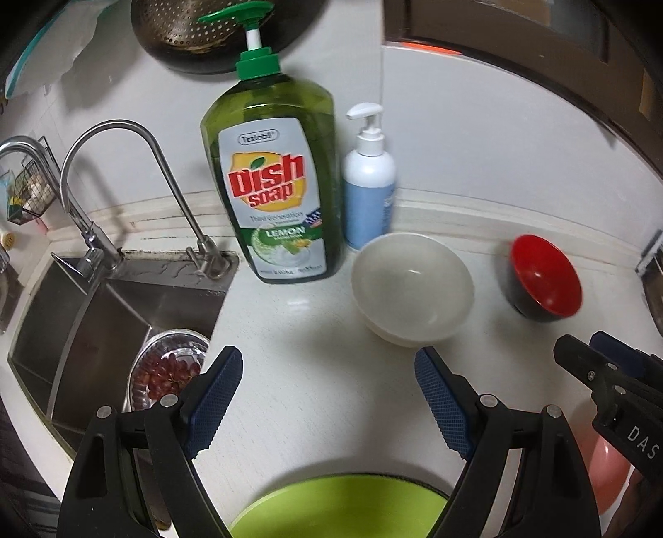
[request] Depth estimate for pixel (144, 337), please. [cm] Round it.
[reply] 47 cm.
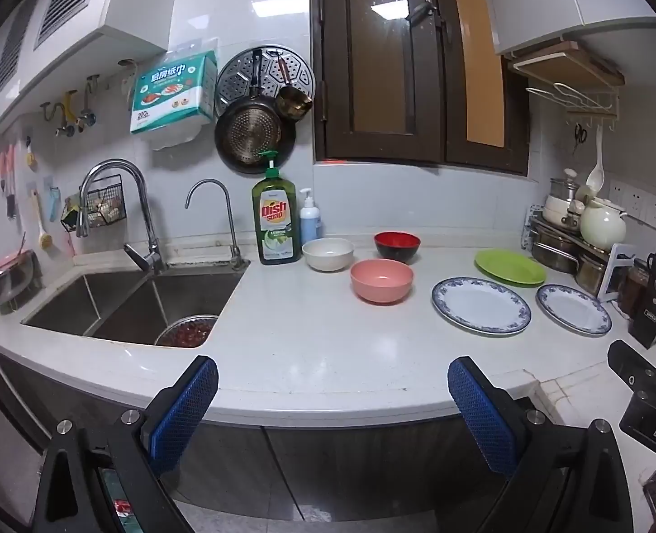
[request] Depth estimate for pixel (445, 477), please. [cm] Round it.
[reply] 44 cm.
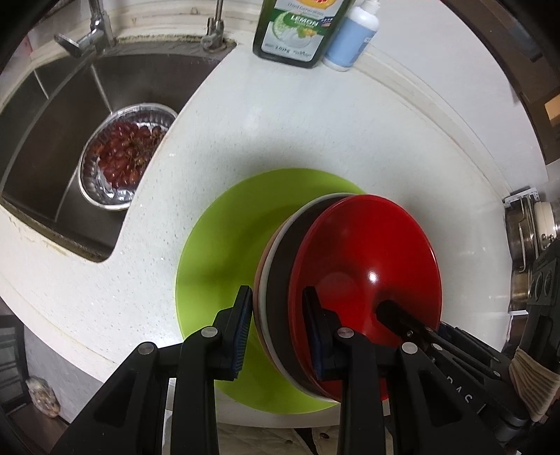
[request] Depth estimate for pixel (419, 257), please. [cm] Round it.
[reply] 13 cm.
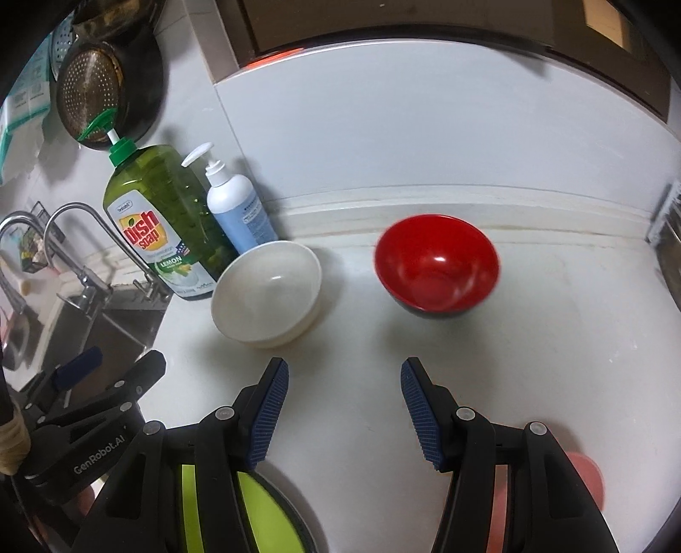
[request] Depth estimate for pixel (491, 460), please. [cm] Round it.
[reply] 5 cm.
